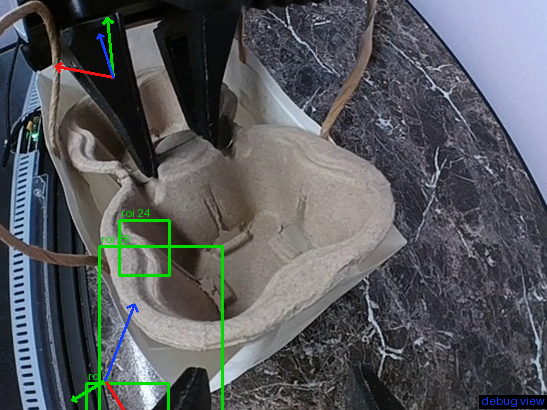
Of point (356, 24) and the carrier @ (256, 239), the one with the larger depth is point (356, 24).
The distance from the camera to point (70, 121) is 17.6 cm.
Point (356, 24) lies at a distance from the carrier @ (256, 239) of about 61.6 cm.
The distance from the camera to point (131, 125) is 13.1 cm.
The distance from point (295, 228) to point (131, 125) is 8.7 cm.
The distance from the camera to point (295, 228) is 16.1 cm.
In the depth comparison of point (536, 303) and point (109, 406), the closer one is point (109, 406).
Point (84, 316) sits 36.3 cm from the camera.
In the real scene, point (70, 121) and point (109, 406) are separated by 32.3 cm, point to point.
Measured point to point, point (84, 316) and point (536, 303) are 62.2 cm apart.
